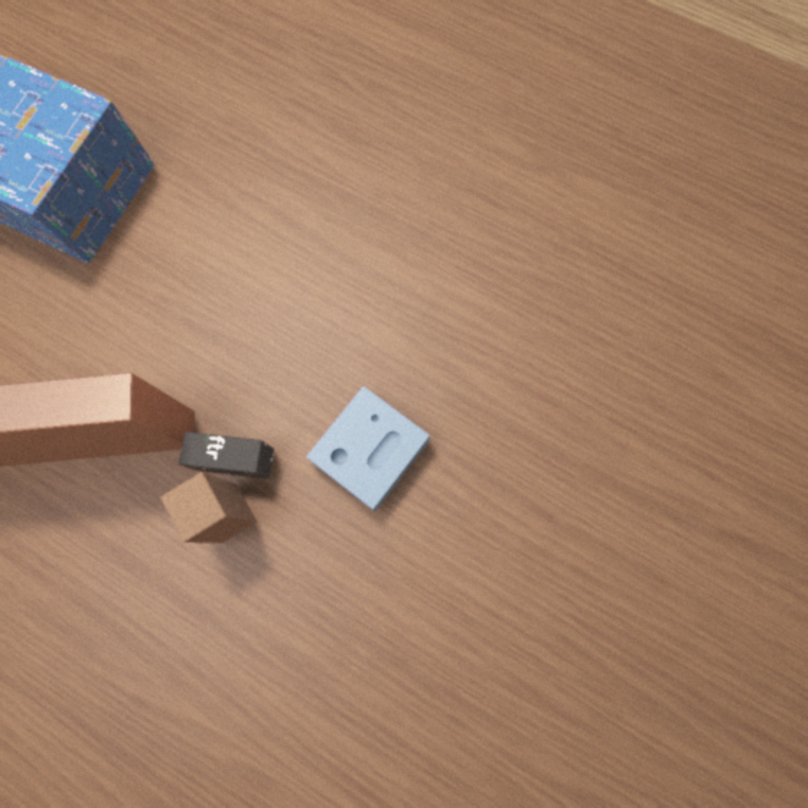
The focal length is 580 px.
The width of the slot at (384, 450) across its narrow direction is 13 millimeters.
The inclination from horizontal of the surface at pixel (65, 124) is 0 deg.
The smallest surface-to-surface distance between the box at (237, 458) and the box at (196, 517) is 7 millimeters.
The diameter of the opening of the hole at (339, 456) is 14 millimeters.
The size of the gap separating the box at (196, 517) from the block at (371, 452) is 63 millimeters.
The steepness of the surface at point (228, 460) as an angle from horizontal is 2 deg.
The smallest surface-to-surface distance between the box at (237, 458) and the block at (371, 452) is 33 millimeters.
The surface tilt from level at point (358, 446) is 0 deg.
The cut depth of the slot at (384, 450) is 6 millimeters.
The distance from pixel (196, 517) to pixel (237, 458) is 63 millimeters.
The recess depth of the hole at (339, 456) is 10 millimeters.
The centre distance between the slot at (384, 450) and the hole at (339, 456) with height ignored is 36 millimeters.
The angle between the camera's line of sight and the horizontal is 76 deg.
